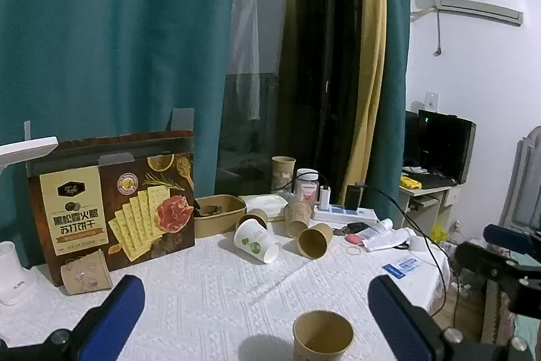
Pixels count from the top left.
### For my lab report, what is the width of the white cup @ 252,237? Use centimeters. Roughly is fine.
about 6 centimeters

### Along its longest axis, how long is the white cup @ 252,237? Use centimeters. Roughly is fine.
about 10 centimeters

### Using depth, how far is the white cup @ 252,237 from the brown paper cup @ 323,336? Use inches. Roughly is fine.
about 11 inches

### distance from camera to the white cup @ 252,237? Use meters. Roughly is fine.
about 0.57 meters

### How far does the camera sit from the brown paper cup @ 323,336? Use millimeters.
about 319 millimeters

